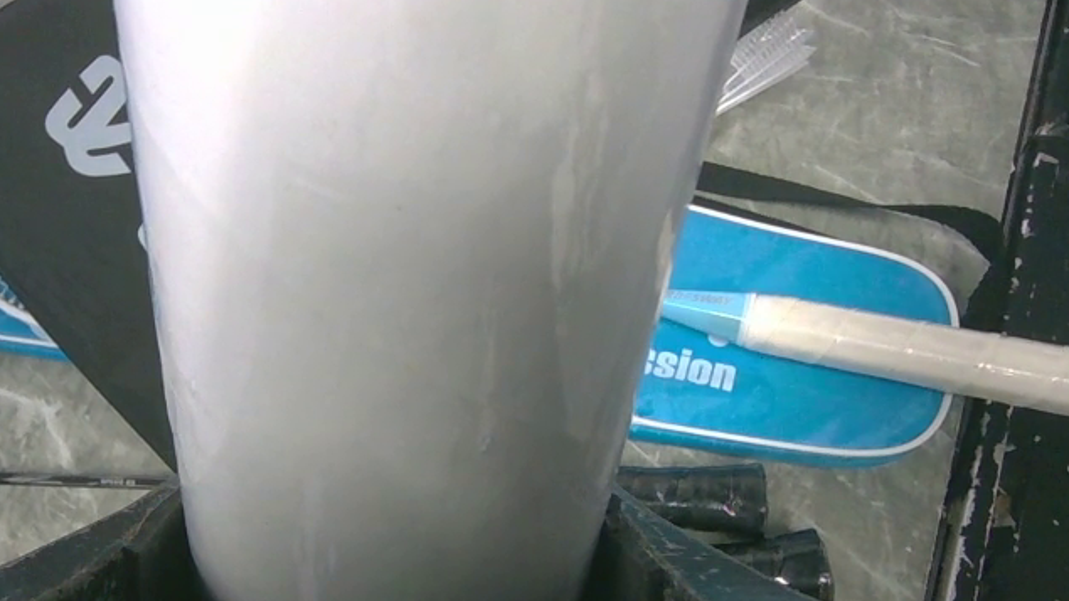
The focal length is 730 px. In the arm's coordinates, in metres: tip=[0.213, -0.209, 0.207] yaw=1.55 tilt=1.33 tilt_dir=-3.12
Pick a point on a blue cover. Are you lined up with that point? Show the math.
Blue cover: pixel (729, 399)
Going straight down, the gripper lands at: (402, 468)
Error right in the picture ≈ 0.105 m
Error up in the picture ≈ 0.082 m
Picture right, in the arm's axes = (cos(yaw), sin(yaw)) = (cos(1.55), sin(1.55)) = (0.021, 1.000)
Picture up, in the arm's axes = (-sin(yaw), cos(yaw)) = (-1.000, 0.021)
Move = error right × picture right + error up × picture up = 0.105 × (0.021, 1.000) + 0.082 × (-1.000, 0.021) = (-0.080, 0.107) m
New position = tip + move = (0.213, -0.209) + (-0.080, 0.107) = (0.133, -0.102) m
Distance to move = √((-0.080)² + 0.107²) = 0.134 m
Lined up (within 0.02 m)? 0.134 ≥ 0.02, so no
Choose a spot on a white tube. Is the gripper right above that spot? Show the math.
White tube: pixel (1015, 371)
Going straight down, the gripper lands at: (402, 468)
Error right in the picture ≈ 0.206 m
Error up in the picture ≈ 0.075 m
Picture right, in the arm's axes = (cos(yaw), sin(yaw)) = (cos(1.55), sin(1.55)) = (0.021, 1.000)
Picture up, in the arm's axes = (-sin(yaw), cos(yaw)) = (-1.000, 0.021)
Move = error right × picture right + error up × picture up = 0.206 × (0.021, 1.000) + 0.075 × (-1.000, 0.021) = (-0.071, 0.208) m
New position = tip + move = (0.213, -0.209) + (-0.071, 0.208) = (0.142, -0.001) m
Distance to move = √((-0.071)² + 0.208²) = 0.220 m
Lined up (within 0.02 m)? 0.220 ≥ 0.02, so no
